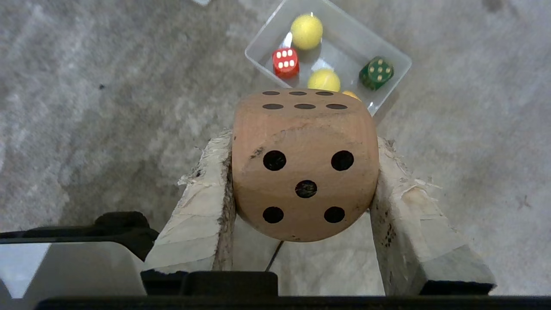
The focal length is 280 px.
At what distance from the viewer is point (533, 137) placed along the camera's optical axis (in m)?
0.581

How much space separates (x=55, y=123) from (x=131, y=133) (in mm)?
184

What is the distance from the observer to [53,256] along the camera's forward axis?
35.1cm

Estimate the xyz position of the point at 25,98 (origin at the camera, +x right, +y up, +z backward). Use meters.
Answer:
(-0.581, 0.135, -0.637)

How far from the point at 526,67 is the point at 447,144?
23.7cm

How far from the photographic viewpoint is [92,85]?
629 millimetres

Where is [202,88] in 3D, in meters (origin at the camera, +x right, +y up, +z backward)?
(-0.163, 0.153, -0.615)

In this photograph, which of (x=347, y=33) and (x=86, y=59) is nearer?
(x=347, y=33)

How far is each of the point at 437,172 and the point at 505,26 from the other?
1.149ft

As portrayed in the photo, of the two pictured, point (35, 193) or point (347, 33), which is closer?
point (347, 33)

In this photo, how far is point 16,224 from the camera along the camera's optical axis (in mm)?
625

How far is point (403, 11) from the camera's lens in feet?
1.966

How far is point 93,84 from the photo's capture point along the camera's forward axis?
2.065ft

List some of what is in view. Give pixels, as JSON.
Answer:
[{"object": "tan die", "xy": [304, 163]}]

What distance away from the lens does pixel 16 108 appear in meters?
0.637

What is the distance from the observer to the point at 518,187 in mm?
580

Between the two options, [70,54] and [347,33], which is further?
[70,54]

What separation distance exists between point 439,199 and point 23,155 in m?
0.933
